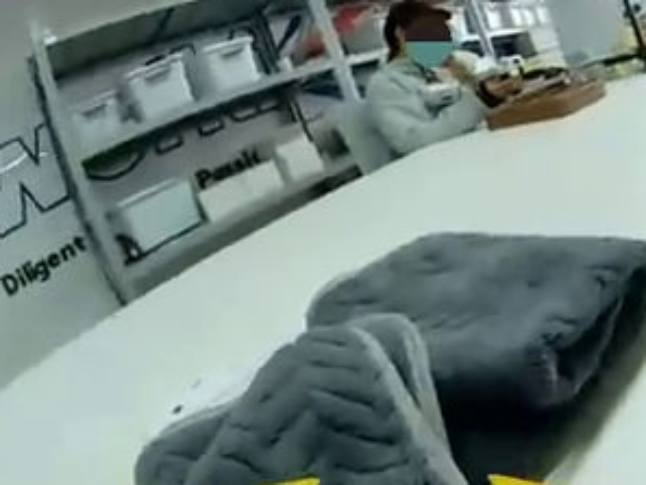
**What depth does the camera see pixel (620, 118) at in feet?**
The camera is 2.4 feet from pixel (620, 118).

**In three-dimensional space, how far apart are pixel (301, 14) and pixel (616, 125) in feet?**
Approximately 9.3 feet.

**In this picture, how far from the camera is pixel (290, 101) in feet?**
9.7 feet.

